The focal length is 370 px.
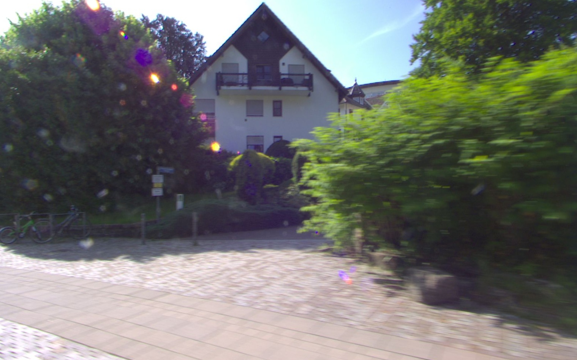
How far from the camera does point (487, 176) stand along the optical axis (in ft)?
16.0

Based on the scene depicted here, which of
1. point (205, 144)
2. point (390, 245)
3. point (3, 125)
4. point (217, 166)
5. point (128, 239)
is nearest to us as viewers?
point (390, 245)

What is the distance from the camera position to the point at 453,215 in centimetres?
600

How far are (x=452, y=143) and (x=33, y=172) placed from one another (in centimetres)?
1434

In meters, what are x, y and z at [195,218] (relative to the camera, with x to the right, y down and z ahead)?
(-2.45, 0.98, 9.62)

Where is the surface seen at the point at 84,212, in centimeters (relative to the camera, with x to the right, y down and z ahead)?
(-655, 100, 1171)

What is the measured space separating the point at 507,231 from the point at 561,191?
975 millimetres

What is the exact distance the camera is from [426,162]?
6.15 m

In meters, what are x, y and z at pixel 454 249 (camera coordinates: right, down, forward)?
(2.79, 1.13, 6.38)

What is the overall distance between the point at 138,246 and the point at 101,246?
123cm

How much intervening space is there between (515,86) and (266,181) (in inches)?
570

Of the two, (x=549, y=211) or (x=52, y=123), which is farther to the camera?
(x=52, y=123)

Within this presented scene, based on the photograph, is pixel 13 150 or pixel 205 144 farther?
pixel 205 144

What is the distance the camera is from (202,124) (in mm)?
24862

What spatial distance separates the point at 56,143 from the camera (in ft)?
45.5

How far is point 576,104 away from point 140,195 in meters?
17.1

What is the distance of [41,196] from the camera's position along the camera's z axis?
1617 centimetres

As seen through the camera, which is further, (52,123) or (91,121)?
(91,121)

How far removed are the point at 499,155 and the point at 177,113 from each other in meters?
15.1

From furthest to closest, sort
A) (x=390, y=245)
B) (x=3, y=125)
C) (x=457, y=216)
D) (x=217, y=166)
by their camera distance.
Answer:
(x=217, y=166) > (x=3, y=125) > (x=390, y=245) > (x=457, y=216)

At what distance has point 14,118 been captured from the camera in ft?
43.3

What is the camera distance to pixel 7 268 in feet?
24.1

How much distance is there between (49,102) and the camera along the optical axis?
43.9 feet
